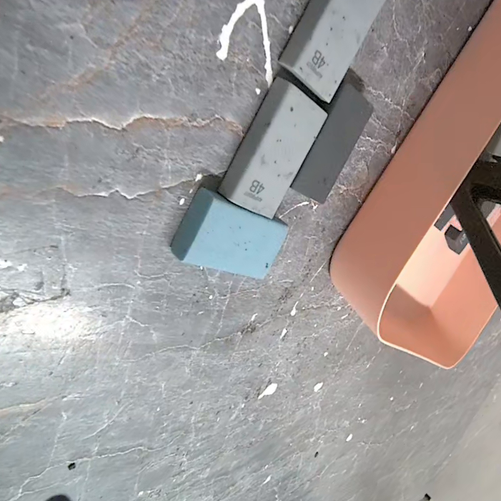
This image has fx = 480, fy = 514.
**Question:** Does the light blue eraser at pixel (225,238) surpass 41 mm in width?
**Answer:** no

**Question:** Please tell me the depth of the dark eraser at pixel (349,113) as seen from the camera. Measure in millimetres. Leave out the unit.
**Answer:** 193

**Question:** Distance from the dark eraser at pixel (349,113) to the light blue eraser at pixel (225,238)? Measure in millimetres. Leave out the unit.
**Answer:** 68

